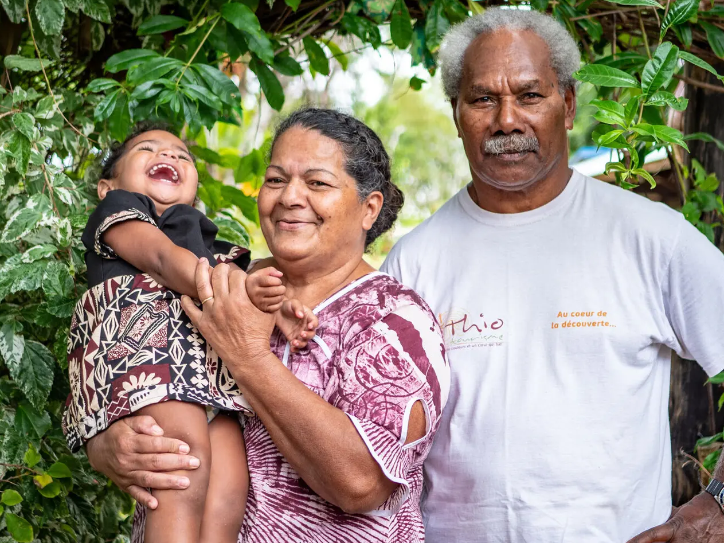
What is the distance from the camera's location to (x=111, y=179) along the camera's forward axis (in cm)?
224

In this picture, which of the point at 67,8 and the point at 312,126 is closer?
the point at 312,126

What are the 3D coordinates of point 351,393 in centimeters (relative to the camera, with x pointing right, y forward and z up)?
(-2, 164, -22)

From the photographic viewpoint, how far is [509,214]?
6.76 ft

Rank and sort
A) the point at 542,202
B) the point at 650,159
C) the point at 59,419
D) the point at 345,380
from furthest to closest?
the point at 650,159 → the point at 59,419 → the point at 542,202 → the point at 345,380

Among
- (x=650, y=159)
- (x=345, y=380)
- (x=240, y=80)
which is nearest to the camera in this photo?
(x=345, y=380)

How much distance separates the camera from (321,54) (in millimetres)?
2729

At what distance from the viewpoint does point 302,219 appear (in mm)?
1771

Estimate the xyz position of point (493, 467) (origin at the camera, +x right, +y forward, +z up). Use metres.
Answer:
(0.27, 1.85, -0.41)

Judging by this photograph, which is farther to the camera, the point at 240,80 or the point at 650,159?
the point at 240,80

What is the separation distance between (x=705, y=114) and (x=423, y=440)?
5.78ft

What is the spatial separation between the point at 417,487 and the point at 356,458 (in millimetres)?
314

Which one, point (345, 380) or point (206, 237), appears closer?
point (345, 380)

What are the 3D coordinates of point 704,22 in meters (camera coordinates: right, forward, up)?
(0.94, 2.44, 0.69)

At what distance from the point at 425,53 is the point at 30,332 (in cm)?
142

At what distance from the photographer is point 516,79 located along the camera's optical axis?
1.97m

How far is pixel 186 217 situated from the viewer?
203 centimetres

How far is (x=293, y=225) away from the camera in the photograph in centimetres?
178

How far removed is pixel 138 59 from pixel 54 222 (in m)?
0.50

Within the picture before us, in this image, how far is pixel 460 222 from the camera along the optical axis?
211cm

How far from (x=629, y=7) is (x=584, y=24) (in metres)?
0.14

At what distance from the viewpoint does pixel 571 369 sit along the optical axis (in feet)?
6.13

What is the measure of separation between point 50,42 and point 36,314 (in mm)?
825
